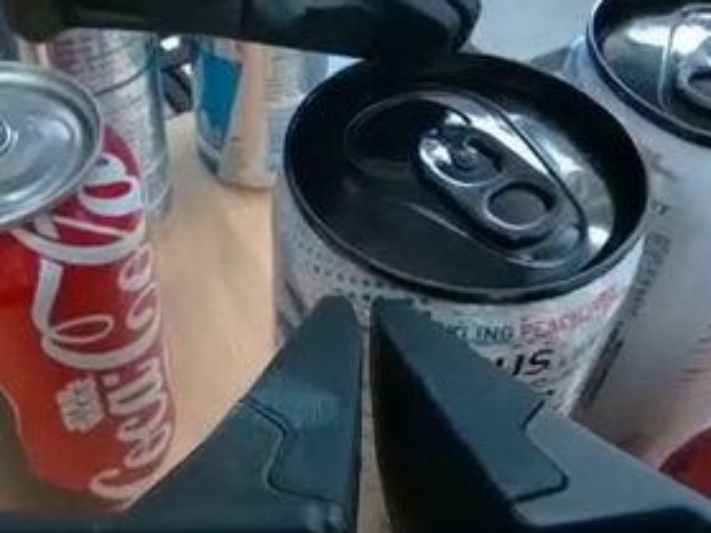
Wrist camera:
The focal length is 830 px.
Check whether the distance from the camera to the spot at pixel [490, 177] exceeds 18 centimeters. no
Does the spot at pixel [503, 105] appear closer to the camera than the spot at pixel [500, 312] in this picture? no
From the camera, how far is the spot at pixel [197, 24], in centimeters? 14.4 centimeters
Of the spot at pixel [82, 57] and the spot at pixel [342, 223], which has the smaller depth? the spot at pixel [342, 223]
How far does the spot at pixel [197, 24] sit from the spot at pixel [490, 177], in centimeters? 6.0 centimeters
